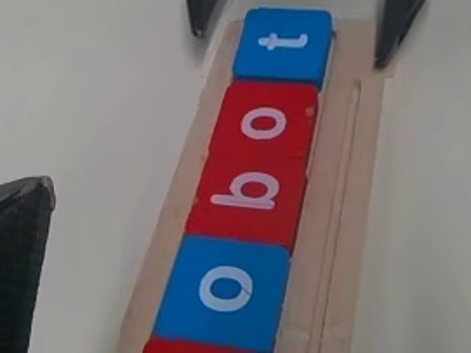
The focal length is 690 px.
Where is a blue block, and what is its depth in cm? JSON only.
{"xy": [225, 291], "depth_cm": 18.0}
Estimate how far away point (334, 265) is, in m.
0.19
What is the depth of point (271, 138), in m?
0.21
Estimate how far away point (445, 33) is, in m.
0.24
